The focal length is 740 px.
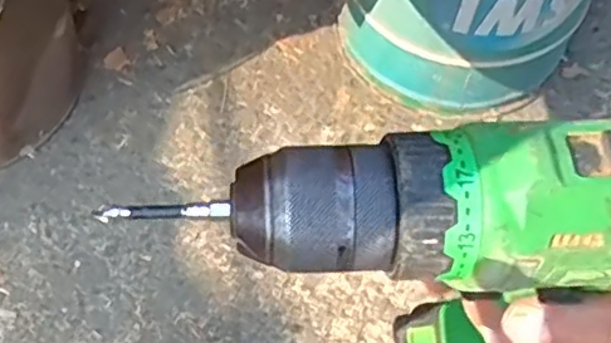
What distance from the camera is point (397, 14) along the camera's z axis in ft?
2.721

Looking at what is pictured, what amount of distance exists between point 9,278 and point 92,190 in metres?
0.139

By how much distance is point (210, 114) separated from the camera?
3.085 feet

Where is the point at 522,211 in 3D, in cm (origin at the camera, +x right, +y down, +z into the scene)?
(6.1, 1.1, 21.4)

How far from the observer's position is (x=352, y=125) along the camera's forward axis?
93.5 centimetres

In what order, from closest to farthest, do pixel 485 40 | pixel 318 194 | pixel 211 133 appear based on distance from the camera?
pixel 318 194 → pixel 485 40 → pixel 211 133

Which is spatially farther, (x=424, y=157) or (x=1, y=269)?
(x=1, y=269)

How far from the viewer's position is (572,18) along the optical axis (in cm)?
83.6

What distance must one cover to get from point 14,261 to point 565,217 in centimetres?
74.1

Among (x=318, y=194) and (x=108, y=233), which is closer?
(x=318, y=194)

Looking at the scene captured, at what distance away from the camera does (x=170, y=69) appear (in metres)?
0.966

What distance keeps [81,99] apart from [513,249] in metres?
0.812

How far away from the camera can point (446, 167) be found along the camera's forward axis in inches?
8.67

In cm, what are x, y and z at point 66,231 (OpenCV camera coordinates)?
(-28.1, 7.1, 85.0)

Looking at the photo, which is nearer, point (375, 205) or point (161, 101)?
point (375, 205)

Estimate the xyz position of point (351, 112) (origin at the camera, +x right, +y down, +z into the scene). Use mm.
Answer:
(57, -75, 946)

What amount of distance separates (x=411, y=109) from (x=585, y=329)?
2.291 ft

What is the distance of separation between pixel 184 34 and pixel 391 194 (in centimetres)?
82.9

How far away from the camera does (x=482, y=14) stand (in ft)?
2.554

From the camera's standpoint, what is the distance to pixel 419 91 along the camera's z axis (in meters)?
0.911

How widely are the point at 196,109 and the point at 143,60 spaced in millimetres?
106

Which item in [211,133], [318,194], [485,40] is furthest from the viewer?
[211,133]

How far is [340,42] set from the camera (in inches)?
38.92
